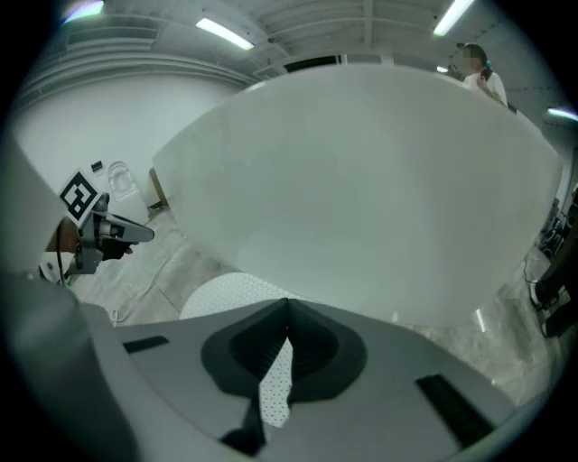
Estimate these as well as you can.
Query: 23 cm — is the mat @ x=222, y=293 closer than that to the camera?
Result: nope
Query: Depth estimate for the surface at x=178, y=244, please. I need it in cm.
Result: 86.8 cm
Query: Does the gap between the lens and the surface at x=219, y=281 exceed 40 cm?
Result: yep
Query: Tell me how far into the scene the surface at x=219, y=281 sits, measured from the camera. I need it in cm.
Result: 57.0 cm
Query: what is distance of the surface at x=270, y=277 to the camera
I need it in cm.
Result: 53.5 cm
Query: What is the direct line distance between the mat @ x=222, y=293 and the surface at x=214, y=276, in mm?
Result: 153 mm
